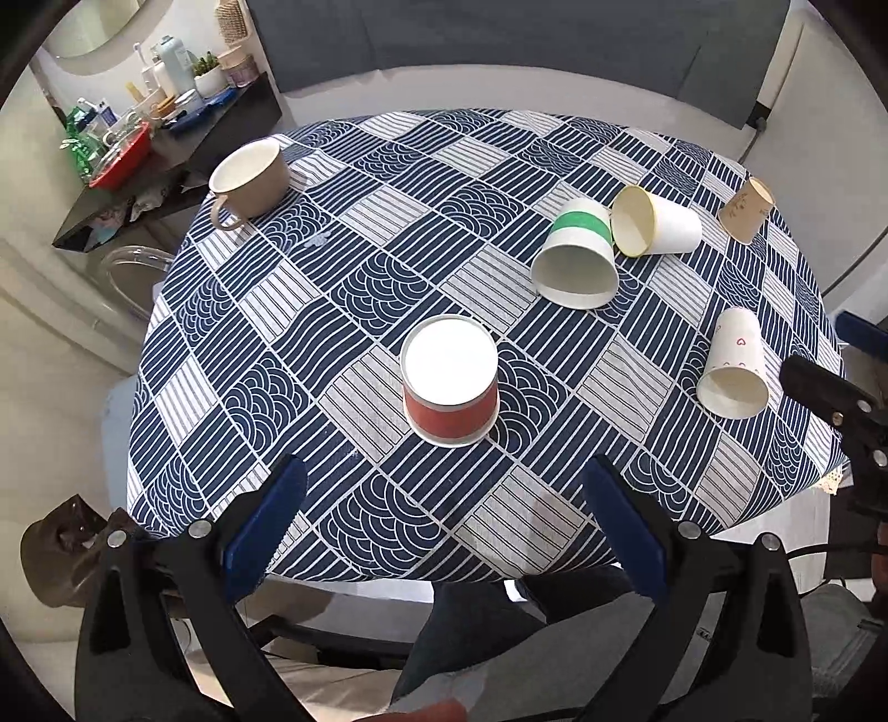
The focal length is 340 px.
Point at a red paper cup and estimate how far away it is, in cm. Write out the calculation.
Pixel: (448, 354)
Endpoints: (403, 381), (496, 379)
Apparent size = √((496 - 403)² + (381 - 379)²) = 93 px
True size ≈ 4.9 cm
Distance = focal length × true size / apparent size = 340 × 4.9 / 93 = 17.9 cm
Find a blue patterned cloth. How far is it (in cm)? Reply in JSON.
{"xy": [278, 327], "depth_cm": 29.6}
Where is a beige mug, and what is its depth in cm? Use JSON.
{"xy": [251, 179], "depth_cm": 29.3}
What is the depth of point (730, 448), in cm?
23.3
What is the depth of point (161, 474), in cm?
24.5
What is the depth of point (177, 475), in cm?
24.5
